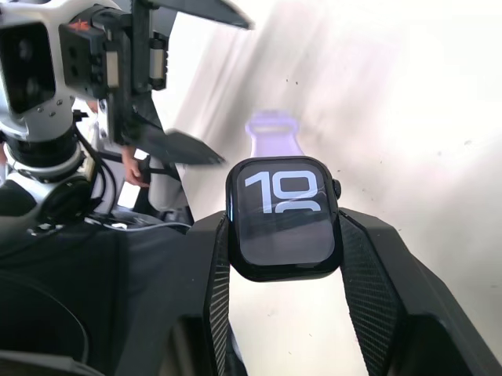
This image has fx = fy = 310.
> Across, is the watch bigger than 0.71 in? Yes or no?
yes
